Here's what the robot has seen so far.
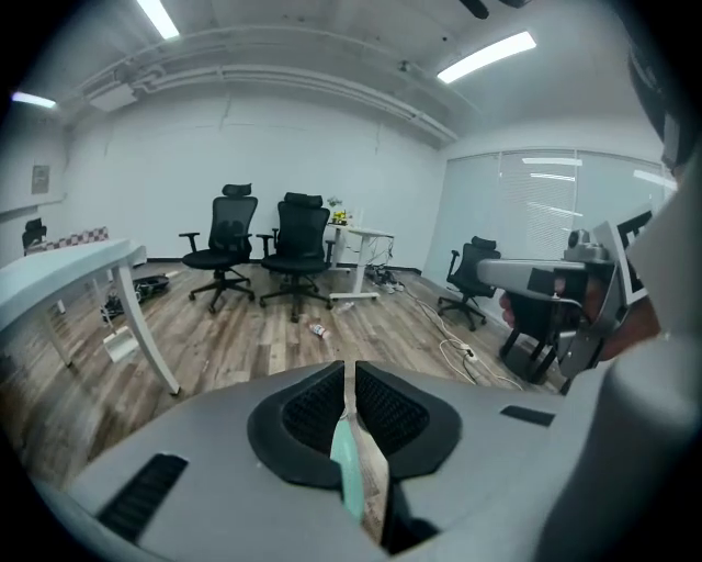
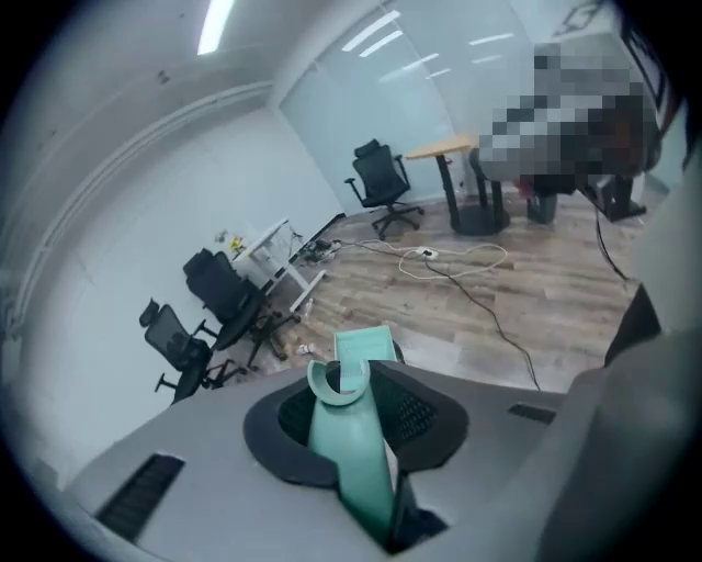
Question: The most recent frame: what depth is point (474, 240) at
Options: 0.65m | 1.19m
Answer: 1.19m

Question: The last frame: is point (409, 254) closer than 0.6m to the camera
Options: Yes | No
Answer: No

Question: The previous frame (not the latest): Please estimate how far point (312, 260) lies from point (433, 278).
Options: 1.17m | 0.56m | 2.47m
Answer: 2.47m

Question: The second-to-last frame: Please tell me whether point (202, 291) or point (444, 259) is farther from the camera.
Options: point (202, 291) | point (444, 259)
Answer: point (444, 259)

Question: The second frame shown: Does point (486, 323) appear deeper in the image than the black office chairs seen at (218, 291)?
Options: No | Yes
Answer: No

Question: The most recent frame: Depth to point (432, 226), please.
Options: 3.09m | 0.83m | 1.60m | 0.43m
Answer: 1.60m

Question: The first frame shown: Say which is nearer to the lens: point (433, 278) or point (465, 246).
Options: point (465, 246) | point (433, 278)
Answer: point (465, 246)

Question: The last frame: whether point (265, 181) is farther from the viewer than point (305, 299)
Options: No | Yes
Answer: Yes

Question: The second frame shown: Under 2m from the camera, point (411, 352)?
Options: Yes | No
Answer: Yes

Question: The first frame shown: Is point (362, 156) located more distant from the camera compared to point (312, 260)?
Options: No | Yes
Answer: Yes

